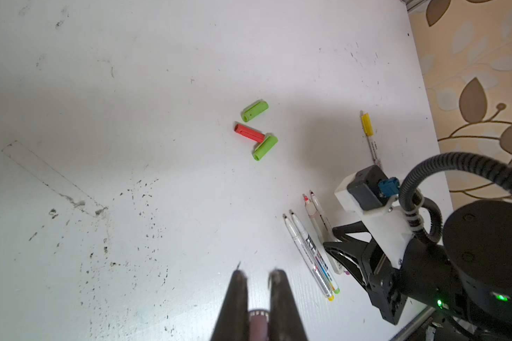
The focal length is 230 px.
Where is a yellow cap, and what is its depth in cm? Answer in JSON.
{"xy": [366, 117], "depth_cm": 43.4}
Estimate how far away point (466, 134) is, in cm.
61.1
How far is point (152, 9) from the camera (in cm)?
26.5
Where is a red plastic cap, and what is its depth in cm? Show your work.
Position in the image: (249, 133)
Opposite edges: (235, 126), (263, 139)
Size in the image = sqrt((263 - 235)**2 + (139 - 126)**2) = 31 px
Actual size ~ 4.1 cm
Depth = focal length * actual size / size in the image = 230 * 4.1 / 31 = 30.4 cm
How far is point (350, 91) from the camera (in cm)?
44.1
